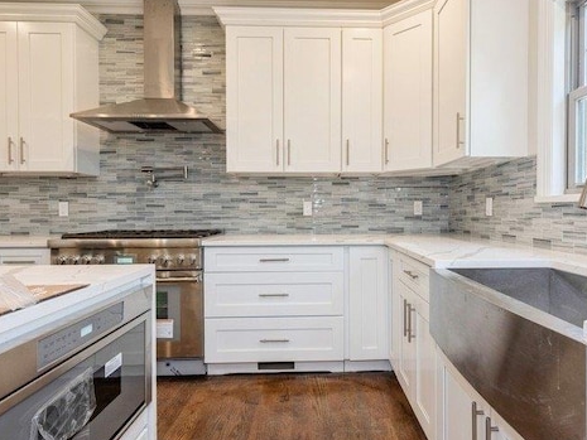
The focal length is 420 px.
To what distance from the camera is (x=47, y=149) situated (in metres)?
3.01

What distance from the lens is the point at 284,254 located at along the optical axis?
269 cm

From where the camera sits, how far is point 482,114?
205 centimetres

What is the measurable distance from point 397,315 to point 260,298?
0.86 metres

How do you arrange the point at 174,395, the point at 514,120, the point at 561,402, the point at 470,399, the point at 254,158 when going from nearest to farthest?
the point at 561,402
the point at 470,399
the point at 514,120
the point at 174,395
the point at 254,158

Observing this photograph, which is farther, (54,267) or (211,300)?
(211,300)

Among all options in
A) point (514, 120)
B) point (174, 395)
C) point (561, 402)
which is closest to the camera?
point (561, 402)

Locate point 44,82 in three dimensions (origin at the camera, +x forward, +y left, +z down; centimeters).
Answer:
(299, 171, -95)

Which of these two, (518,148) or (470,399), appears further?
(518,148)

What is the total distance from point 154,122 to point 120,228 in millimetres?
899

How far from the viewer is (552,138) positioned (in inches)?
72.9

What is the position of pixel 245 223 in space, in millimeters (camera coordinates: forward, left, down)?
(3300, 369, 30)

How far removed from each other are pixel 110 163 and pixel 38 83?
2.27 ft

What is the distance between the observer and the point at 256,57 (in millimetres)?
2923

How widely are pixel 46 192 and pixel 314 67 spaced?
2.25 metres

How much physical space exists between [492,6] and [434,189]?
1.49 metres

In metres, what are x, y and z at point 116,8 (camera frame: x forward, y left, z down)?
(3.29, 1.34, -1.62)

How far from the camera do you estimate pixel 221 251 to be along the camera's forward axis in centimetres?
269

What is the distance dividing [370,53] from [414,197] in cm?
113

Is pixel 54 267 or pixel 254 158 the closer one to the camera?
pixel 54 267

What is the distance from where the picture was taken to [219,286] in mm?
2693

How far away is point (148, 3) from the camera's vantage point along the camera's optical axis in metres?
3.11

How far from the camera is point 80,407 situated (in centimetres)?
98
